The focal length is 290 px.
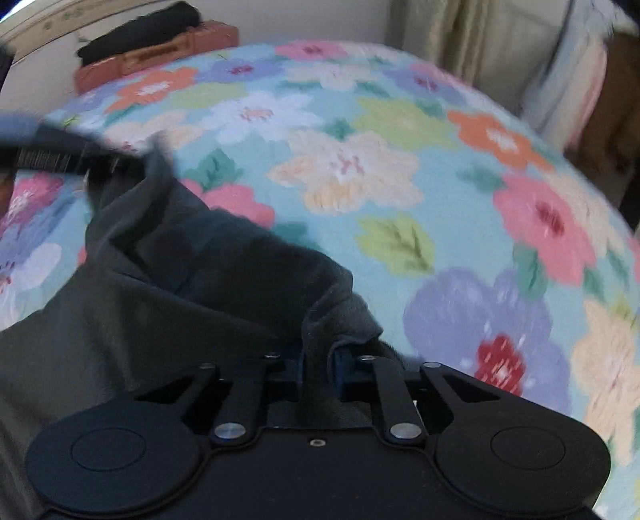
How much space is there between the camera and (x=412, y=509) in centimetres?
3.7

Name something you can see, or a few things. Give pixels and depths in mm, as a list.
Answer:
- flowered bedspread (400,159): 291 mm
- dark grey garment (168,280): 173 mm

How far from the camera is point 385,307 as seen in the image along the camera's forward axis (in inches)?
7.38

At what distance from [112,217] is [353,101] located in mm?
343

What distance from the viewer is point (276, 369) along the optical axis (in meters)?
0.092

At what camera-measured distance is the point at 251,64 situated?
1.500ft

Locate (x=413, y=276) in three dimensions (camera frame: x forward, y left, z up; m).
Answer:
(0.203, -0.069, 0.001)

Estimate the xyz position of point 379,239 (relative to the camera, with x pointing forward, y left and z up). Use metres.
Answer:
(0.222, -0.048, 0.030)

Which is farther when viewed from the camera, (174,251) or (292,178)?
(292,178)

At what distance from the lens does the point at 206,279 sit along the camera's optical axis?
0.165m

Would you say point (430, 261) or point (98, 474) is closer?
point (98, 474)

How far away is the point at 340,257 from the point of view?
21.0cm

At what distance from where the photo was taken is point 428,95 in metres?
0.420

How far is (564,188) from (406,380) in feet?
1.453

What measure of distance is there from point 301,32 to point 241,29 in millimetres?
235

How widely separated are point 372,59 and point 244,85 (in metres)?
0.327

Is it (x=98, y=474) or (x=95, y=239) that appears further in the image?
(x=95, y=239)

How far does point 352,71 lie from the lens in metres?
0.448
